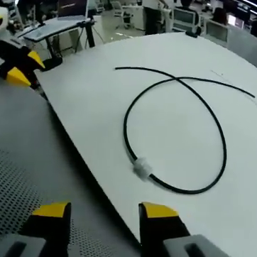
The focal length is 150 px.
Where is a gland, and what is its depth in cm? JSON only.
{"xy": [142, 169], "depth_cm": 23.3}
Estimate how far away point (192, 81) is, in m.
0.396
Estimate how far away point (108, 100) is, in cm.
36.3
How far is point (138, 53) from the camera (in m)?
0.539
